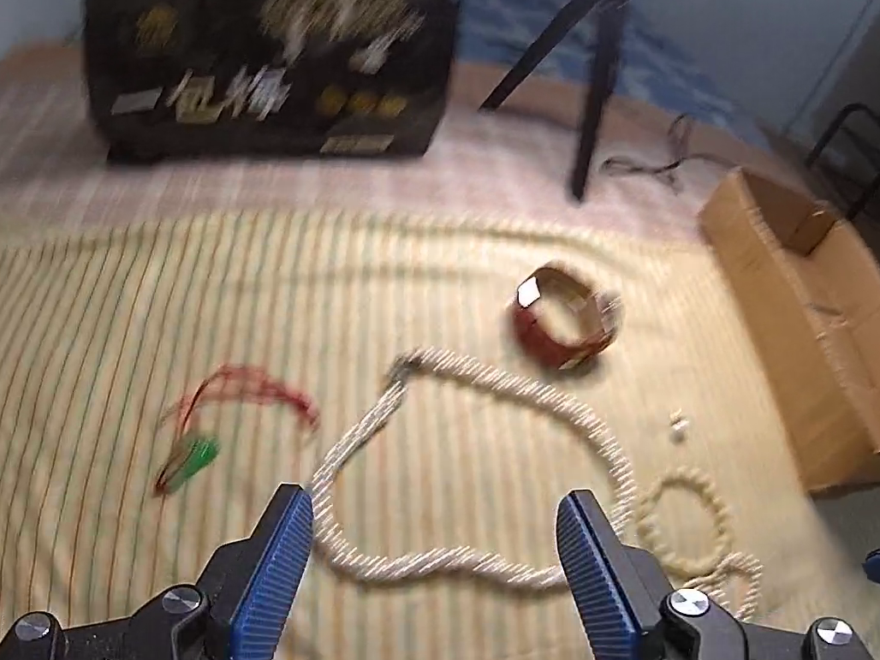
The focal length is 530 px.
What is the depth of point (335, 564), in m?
0.20
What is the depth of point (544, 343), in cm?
27.1
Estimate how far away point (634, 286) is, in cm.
33.1
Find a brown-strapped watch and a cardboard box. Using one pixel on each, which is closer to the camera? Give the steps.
Brown-strapped watch: at (597, 312), depth ≈ 28.6 cm
Cardboard box: at (854, 436), depth ≈ 23.0 cm
Compare the depths: 23.0 < 28.6
Closer to the camera: cardboard box
